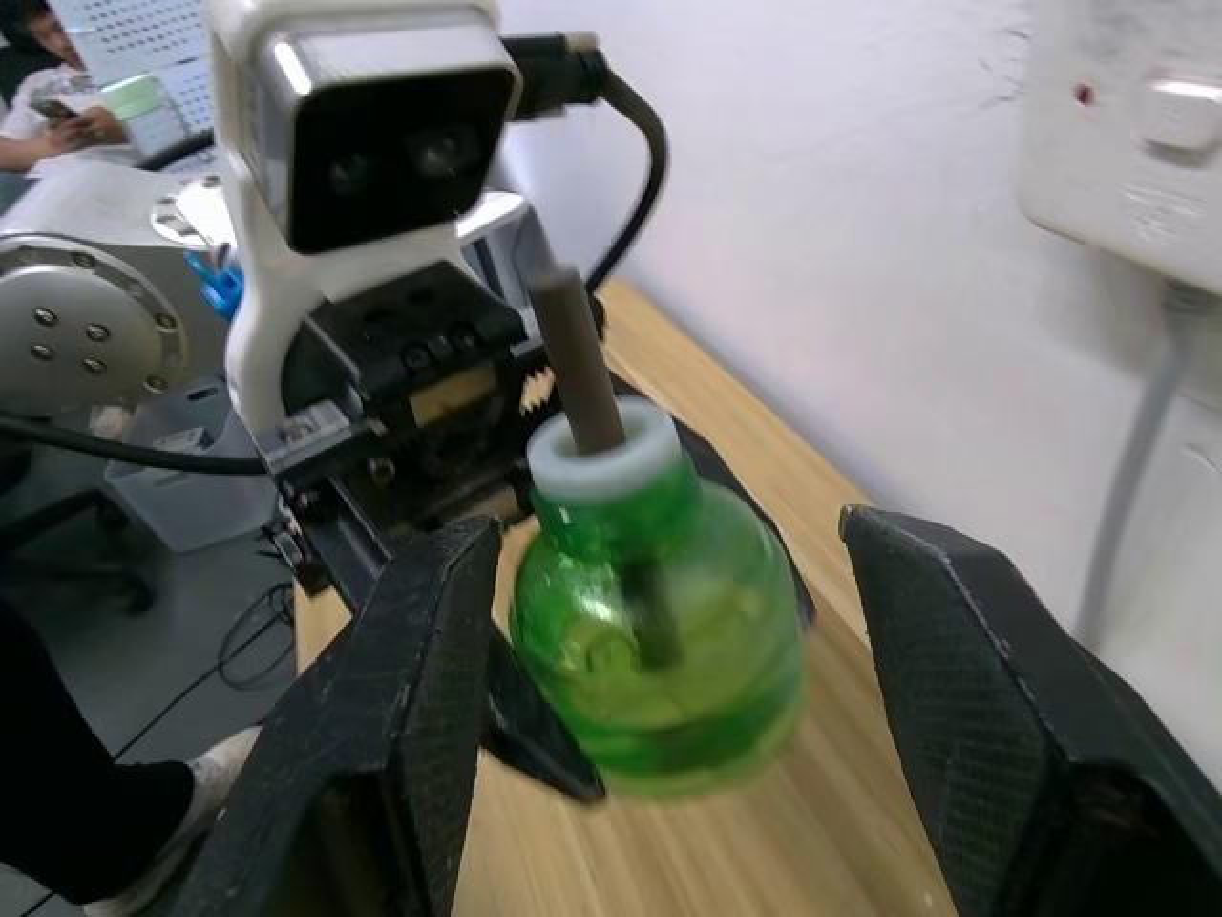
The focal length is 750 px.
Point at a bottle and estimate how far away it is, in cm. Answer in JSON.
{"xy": [655, 629], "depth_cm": 11.0}
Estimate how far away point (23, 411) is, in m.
0.223
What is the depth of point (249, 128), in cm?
12.7
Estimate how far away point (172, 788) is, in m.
0.967
